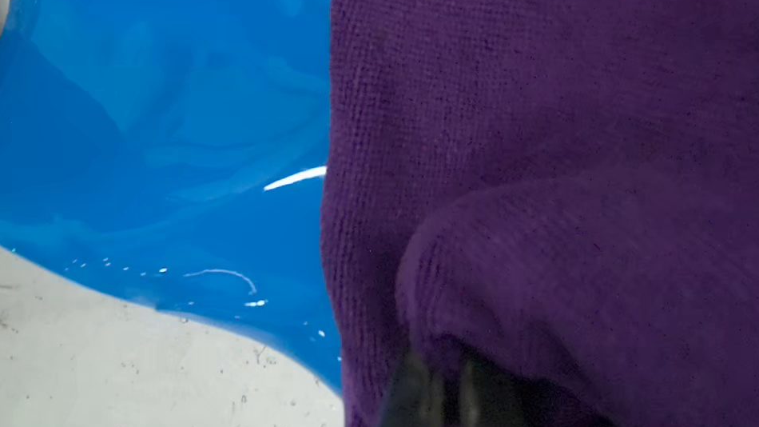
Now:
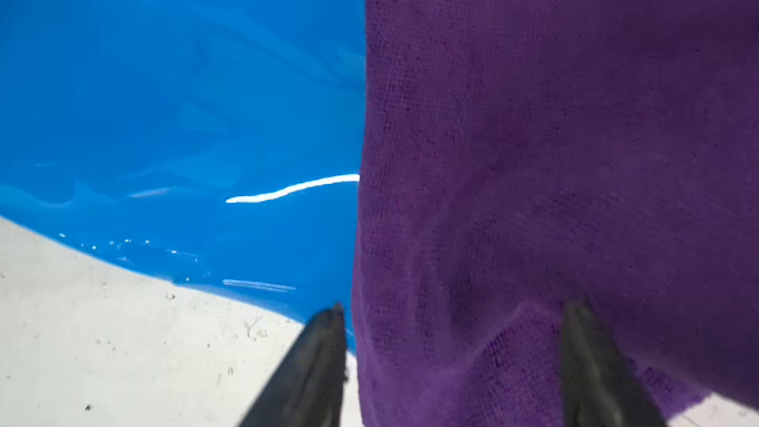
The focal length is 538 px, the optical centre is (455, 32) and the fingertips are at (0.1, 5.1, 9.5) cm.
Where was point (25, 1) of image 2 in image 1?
[24, 52]
